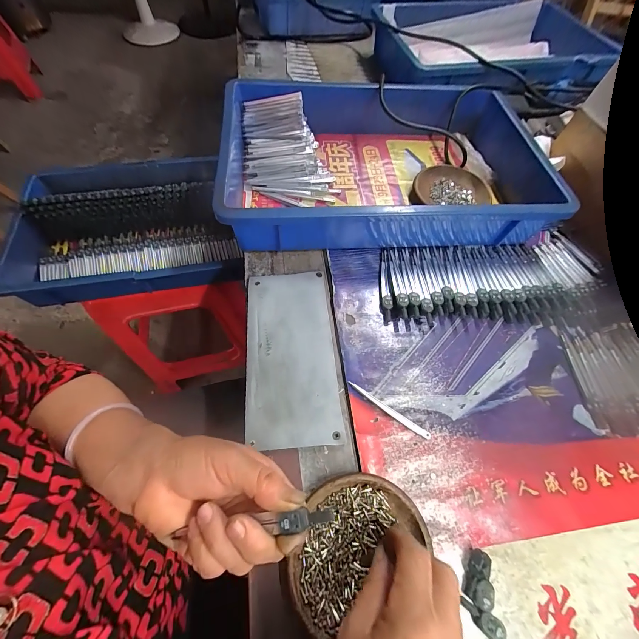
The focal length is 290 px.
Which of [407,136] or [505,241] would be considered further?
[407,136]

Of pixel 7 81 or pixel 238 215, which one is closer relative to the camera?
pixel 238 215

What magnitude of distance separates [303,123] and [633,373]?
1.740ft

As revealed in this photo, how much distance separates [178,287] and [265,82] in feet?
1.200

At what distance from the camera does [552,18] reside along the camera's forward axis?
0.661 meters

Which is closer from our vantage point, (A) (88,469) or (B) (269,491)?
(B) (269,491)

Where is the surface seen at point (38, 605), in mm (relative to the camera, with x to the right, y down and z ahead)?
(-171, 174, 176)

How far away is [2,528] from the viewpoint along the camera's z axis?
0.564 feet

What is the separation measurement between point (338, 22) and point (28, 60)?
1717 millimetres

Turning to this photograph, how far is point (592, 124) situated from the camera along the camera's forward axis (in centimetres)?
40.6

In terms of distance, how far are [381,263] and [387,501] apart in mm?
270

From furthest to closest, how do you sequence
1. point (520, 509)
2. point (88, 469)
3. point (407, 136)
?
point (407, 136) > point (520, 509) > point (88, 469)

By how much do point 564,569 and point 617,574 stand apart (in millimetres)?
46

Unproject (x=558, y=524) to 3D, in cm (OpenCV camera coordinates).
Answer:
(21.6, 18.5, 26.2)

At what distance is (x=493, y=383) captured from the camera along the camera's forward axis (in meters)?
0.322

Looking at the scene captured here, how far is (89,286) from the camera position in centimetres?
47.0

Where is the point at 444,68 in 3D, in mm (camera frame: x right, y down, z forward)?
(210, -422, 487)

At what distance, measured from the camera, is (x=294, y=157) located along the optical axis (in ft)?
1.408

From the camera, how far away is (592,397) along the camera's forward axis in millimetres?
314

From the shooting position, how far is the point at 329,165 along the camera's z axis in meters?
0.474

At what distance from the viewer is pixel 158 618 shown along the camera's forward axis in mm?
250

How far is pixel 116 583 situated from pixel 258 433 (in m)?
0.149

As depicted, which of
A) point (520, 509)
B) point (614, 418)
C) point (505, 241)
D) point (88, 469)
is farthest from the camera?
point (505, 241)
